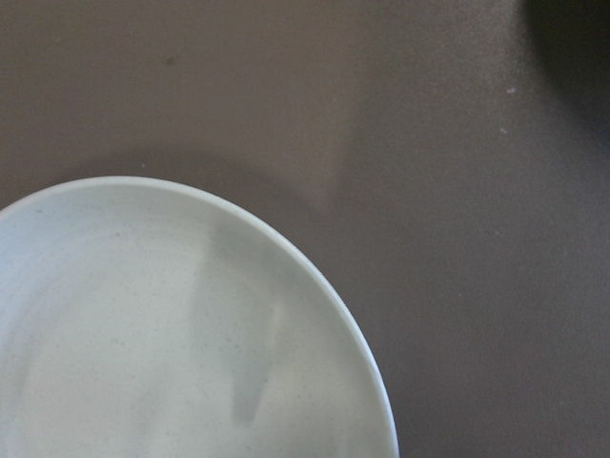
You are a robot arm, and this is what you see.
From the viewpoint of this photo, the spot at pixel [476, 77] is 0.161 meters away.
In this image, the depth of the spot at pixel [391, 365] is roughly 0.167 meters.
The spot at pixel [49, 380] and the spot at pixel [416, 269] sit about 0.164 meters from each other.
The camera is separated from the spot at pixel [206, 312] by 0.177 meters.
